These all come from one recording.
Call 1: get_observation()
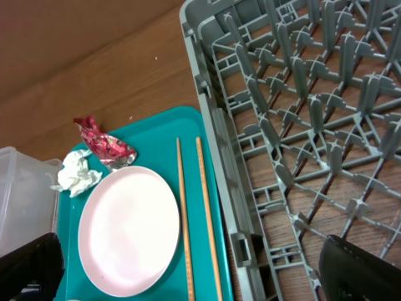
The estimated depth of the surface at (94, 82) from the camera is 58.1 centimetres.
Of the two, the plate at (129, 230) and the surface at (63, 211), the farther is the surface at (63, 211).
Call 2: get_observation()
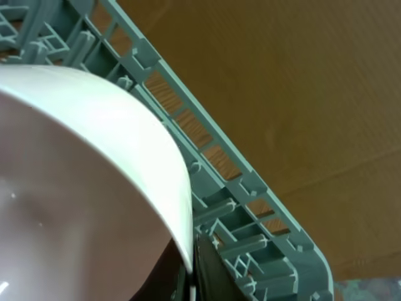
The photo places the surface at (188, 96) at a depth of 29.5 centimetres.
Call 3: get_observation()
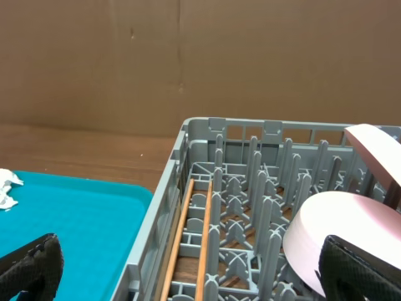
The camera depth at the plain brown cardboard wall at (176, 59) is 57.1 centimetres.
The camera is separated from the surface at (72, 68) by 61.6 centimetres.
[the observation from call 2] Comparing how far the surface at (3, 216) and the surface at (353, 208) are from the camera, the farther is the surface at (353, 208).
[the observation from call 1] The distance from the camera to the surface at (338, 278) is 8.6 centimetres.
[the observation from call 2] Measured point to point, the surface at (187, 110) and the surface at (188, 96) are 1.8 centimetres apart.
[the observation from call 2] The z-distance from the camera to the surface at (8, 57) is 25.7 centimetres.
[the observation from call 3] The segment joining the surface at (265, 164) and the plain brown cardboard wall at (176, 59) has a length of 28.8 centimetres.
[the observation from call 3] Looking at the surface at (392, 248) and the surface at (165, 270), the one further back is the surface at (165, 270).
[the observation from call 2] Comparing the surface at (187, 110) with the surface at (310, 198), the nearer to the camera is the surface at (187, 110).
